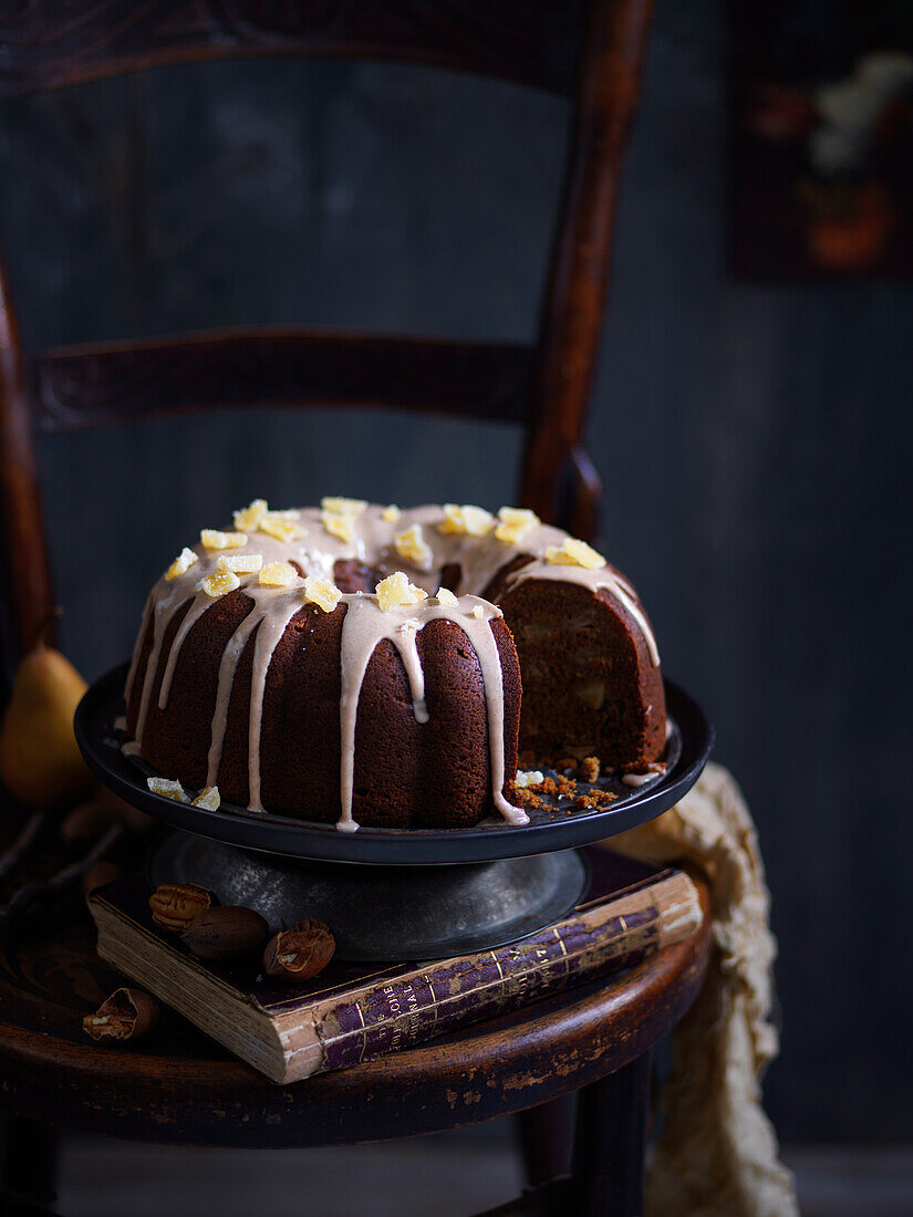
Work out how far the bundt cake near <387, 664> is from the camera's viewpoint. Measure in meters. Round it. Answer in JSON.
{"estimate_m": 0.79}
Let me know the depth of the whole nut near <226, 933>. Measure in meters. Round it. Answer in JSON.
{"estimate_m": 0.78}
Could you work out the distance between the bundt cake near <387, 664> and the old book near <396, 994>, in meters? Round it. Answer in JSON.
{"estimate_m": 0.14}
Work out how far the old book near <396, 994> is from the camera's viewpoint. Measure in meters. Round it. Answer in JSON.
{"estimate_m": 0.77}
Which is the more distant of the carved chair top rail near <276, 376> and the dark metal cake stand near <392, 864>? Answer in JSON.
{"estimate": "carved chair top rail"}
